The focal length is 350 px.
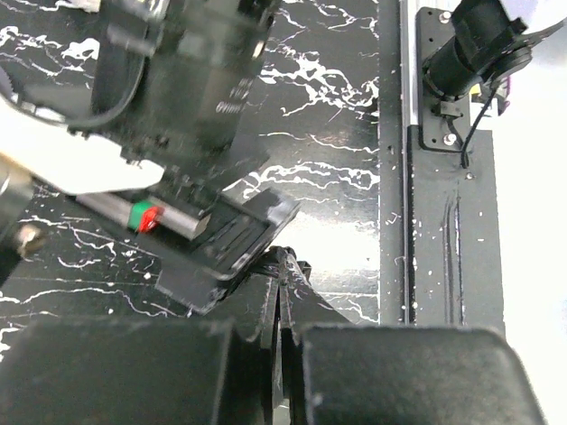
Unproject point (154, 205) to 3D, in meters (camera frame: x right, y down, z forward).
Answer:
(-0.039, -0.002, 0.108)

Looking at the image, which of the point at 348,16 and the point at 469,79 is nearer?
the point at 469,79

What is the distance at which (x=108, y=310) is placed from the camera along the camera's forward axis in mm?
352

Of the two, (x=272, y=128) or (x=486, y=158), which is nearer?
(x=272, y=128)

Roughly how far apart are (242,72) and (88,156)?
0.192ft

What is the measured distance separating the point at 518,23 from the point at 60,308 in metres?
0.505

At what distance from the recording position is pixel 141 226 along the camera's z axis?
0.104 m

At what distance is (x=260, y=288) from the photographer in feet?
0.337

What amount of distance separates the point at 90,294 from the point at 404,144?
404 mm

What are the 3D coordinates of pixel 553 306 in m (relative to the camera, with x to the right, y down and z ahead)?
(0.345, 0.120, 0.443)

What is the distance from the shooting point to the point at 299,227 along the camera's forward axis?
1.317ft

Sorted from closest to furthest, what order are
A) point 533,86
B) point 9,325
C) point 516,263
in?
point 9,325, point 516,263, point 533,86

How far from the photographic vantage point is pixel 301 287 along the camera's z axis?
103mm

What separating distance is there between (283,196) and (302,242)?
215 millimetres

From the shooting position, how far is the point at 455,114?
445mm

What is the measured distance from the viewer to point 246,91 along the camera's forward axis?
0.134m

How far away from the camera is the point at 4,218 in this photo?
0.241 feet

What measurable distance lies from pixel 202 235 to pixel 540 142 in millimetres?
541

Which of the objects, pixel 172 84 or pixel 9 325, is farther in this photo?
pixel 9 325

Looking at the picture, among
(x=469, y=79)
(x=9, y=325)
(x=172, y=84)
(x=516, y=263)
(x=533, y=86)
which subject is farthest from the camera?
(x=533, y=86)

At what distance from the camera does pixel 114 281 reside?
35.7 centimetres

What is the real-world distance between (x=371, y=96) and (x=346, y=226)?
172mm

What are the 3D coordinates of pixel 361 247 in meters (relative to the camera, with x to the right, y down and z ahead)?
(0.091, 0.041, 0.411)
